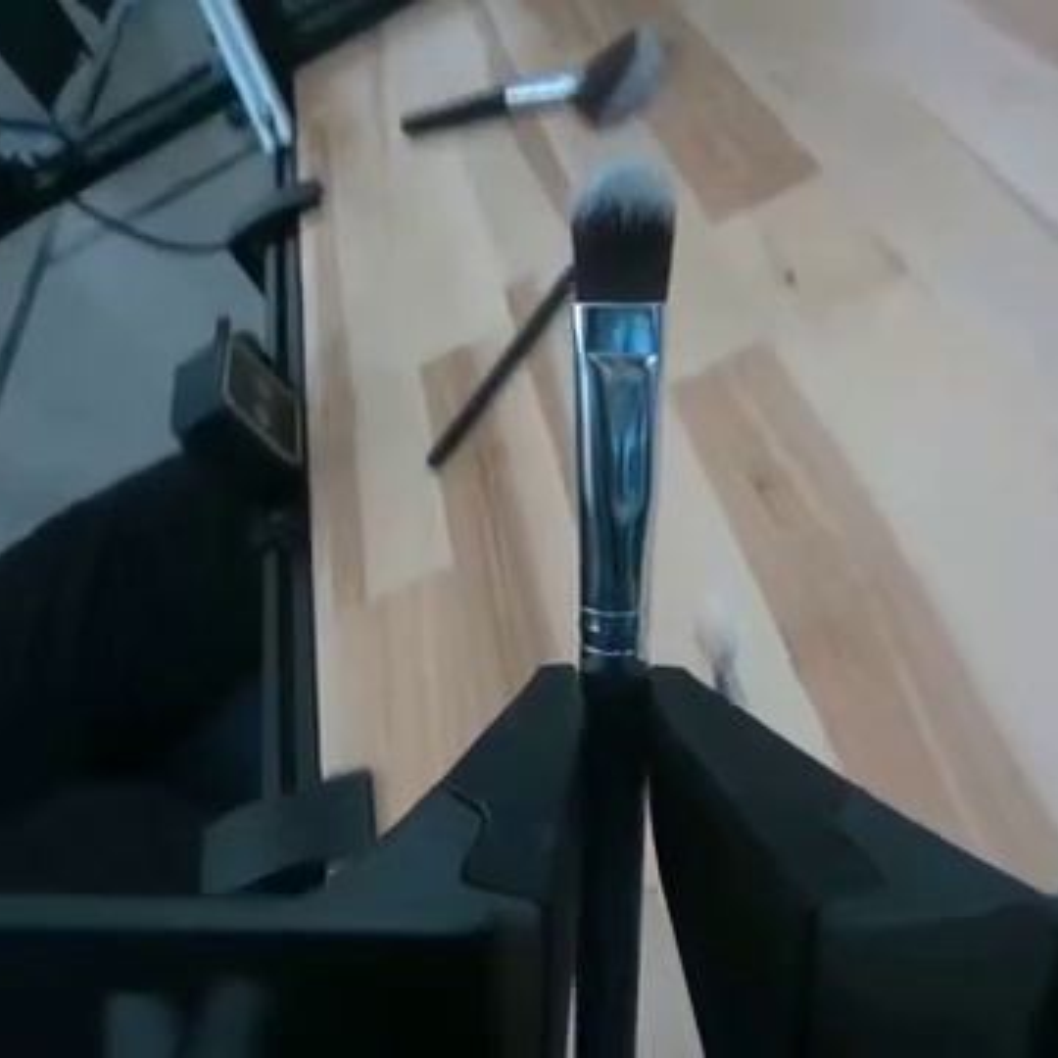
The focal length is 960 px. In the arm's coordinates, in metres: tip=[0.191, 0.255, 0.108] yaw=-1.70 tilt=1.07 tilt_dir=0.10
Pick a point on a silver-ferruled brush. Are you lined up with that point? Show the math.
Silver-ferruled brush: pixel (618, 383)
Going straight down, the gripper lands at: (613, 699)
Offset right in the image ~ 0.011 m
Offset up in the image ~ 0.018 m
Image right, in the arm's axes = (cos(yaw), sin(yaw)) = (cos(-1.70), sin(-1.70)) = (-0.129, -0.992)
Image up, in the arm's axes = (-sin(yaw), cos(yaw)) = (0.992, -0.129)
Move = offset right * image right + offset up * image up = 0.011 * (-0.129, -0.992) + 0.018 * (0.992, -0.129) = (0.016, -0.013) m
Target = tip + move = (0.191, 0.255) + (0.016, -0.013) = (0.207, 0.242) m
Distance to move = sqrt(0.016**2 + (-0.013)**2) = 0.021 m
Lined up (within 0.02 m)? 0.021 >= 0.02, so no
